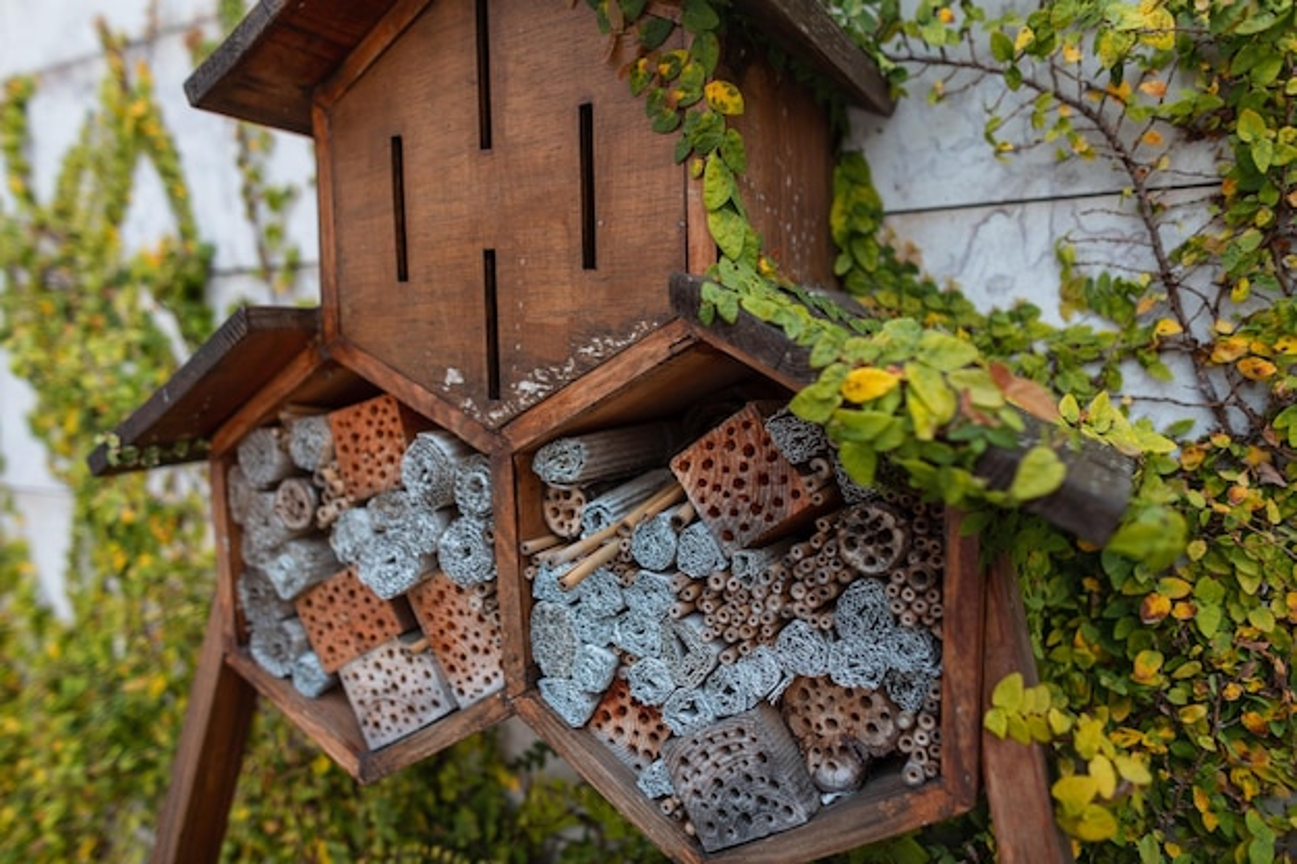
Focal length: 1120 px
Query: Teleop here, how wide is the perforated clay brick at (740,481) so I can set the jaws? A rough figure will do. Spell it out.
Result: Four inches
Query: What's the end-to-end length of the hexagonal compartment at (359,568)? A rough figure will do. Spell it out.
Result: Seventeen inches
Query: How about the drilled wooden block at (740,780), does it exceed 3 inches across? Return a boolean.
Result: True
